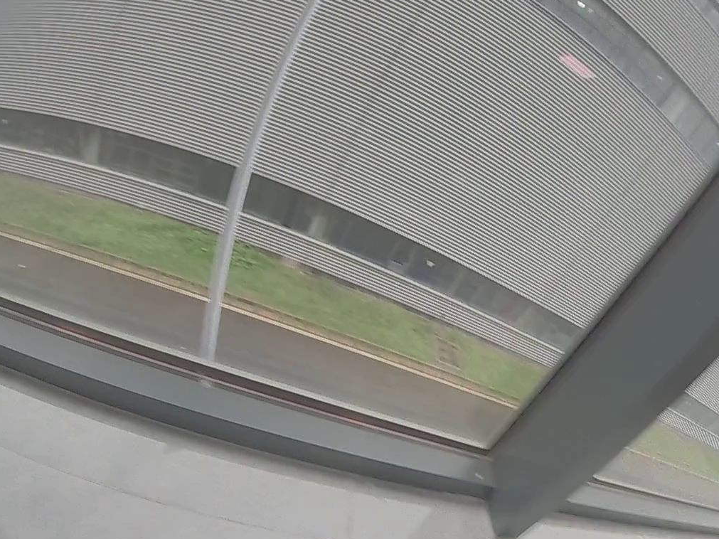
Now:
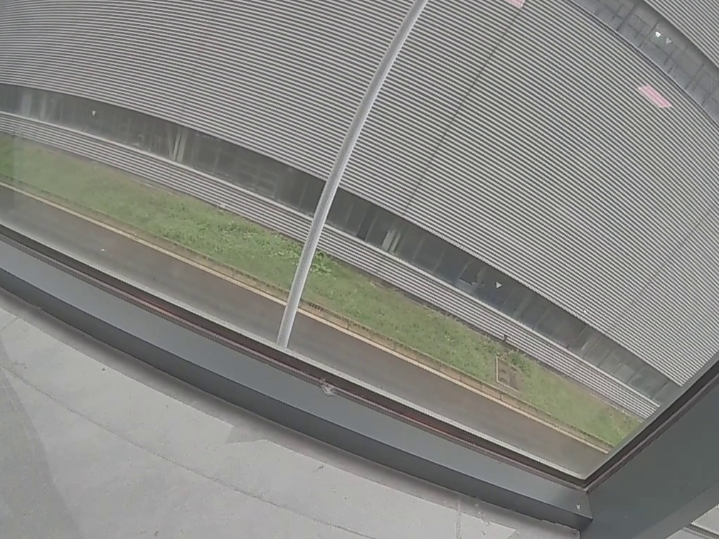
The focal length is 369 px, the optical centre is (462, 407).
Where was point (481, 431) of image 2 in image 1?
[371, 410]
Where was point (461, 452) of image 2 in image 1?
[350, 433]
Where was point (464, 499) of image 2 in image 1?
[359, 479]
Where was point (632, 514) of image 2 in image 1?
[533, 478]
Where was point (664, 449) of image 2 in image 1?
[559, 409]
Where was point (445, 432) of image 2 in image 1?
[334, 414]
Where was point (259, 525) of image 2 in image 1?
[148, 524]
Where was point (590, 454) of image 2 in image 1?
[499, 422]
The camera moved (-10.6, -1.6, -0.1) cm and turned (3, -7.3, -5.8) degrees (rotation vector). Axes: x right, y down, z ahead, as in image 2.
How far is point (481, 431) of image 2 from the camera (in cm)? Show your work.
Match in image 1: (371, 410)
Lens distortion: small
Without the rotation = (371, 410) rotated by (-3, 7.3, 5.8) degrees = (419, 422)
Parallax in x = 419 − 481 = -62 px
Pixels from centre = 419 − 462 = -43 px
Depth = (focal length × move right − pixels from centre × move ahead) ÷ parallax = (369 × (-10.6) − (-43) × (-0.1)) ÷ (-62) = (-3911.4 − 4.3) ÷ (-62) = -3915.7 ÷ (-62) = 63.2 cm
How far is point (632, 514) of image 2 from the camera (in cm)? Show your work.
Match in image 1: (533, 478)
Lens distortion: too large to triangulate
Depth by eye ≈ 57.3 cm
